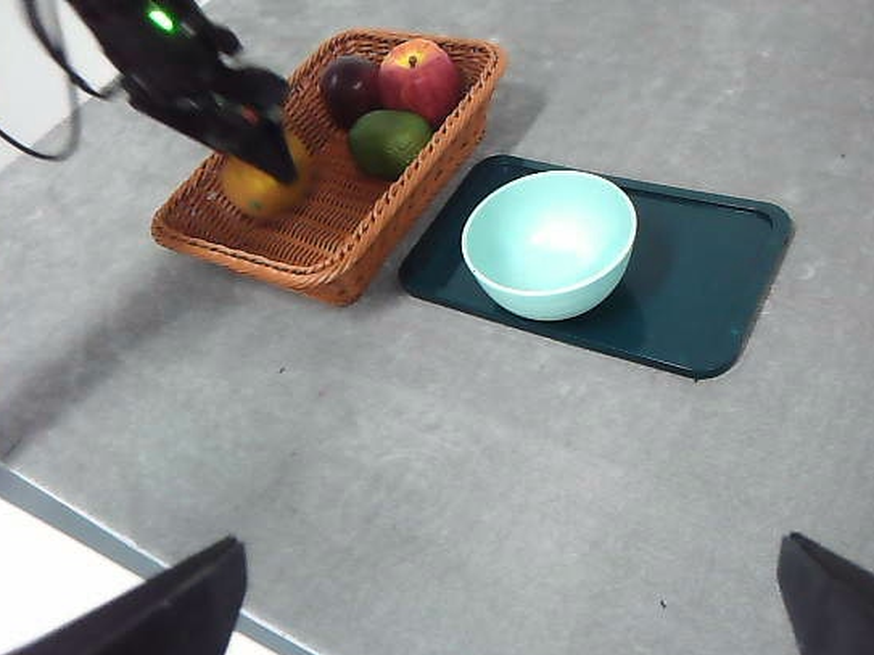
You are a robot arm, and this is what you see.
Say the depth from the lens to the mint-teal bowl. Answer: 54.4 cm.
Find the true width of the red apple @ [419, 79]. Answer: 6.9 cm.
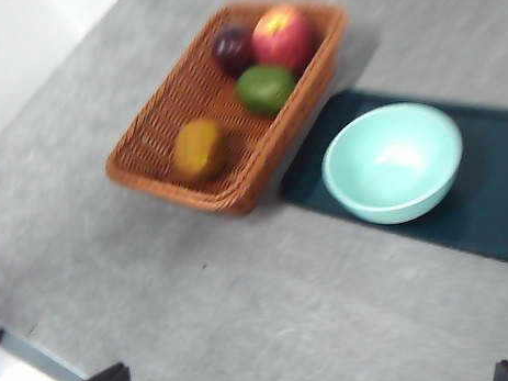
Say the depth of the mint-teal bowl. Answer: 49.1 cm.
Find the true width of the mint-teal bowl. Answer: 12.2 cm.
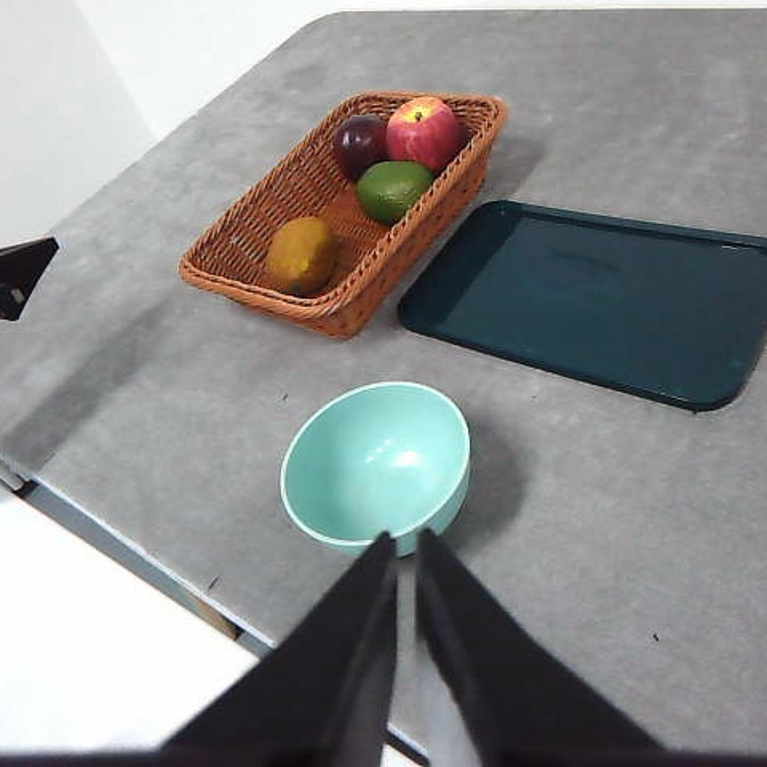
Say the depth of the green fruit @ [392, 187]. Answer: 62.2 cm.
